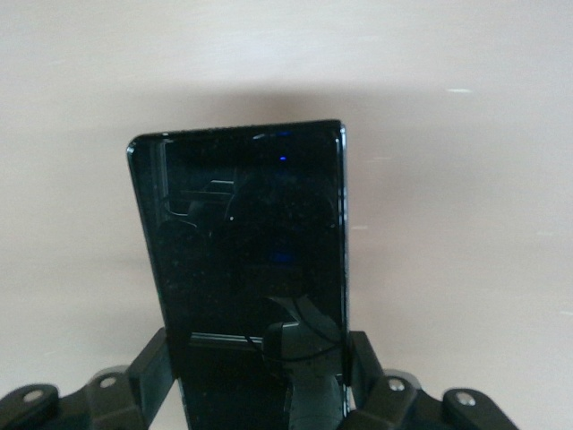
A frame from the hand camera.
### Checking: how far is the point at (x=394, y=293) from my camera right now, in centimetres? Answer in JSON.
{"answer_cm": 22.7}

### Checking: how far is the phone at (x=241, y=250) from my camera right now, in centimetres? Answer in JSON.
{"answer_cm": 11.9}

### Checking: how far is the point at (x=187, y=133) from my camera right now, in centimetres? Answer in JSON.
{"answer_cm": 10.9}

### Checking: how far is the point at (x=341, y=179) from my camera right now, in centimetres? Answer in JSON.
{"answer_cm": 11.0}

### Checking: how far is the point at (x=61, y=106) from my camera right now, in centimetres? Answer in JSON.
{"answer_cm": 18.4}

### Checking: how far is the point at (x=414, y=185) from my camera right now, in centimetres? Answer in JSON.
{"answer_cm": 20.0}

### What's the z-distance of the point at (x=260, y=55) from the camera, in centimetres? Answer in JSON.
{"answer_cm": 17.4}

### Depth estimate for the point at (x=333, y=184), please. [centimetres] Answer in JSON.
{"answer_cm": 11.0}

